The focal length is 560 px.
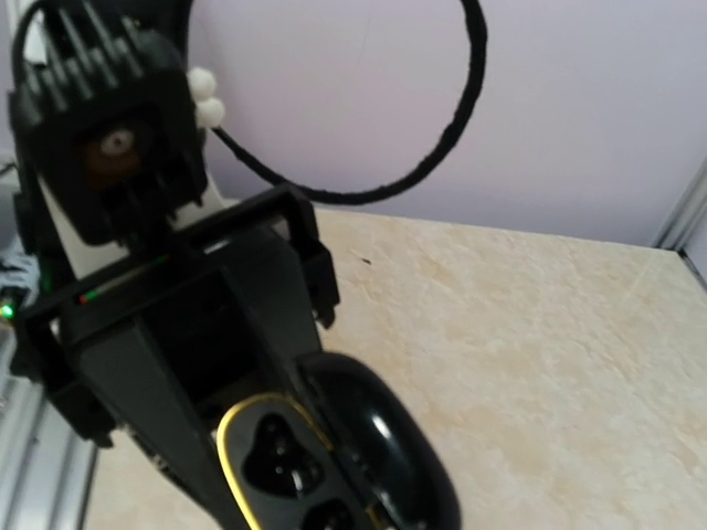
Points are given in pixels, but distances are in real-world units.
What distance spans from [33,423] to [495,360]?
0.400m

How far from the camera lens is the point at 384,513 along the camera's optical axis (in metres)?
0.103

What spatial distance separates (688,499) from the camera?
0.434m

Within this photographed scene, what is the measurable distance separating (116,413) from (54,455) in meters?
0.287

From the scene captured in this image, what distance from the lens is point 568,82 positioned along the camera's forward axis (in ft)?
2.065

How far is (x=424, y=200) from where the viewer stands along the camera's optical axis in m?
0.725

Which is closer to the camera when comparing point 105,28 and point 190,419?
point 105,28

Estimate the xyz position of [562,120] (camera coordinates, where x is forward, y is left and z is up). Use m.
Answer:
(0.664, -0.267, 0.180)

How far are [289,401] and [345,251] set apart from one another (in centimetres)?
48.2

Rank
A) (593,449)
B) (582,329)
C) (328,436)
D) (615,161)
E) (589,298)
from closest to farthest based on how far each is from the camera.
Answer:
(328,436) → (593,449) → (582,329) → (589,298) → (615,161)

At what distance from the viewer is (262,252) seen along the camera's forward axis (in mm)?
159

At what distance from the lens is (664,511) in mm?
421

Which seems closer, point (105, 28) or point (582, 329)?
point (105, 28)

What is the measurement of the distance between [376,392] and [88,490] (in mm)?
333

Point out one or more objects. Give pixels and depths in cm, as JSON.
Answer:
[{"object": "open case", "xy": [276, 464], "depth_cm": 11.9}]

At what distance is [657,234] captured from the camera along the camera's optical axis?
31.90 inches

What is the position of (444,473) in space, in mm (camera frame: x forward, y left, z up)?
(105, -19, -40)

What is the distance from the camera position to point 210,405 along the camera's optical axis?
0.588 ft
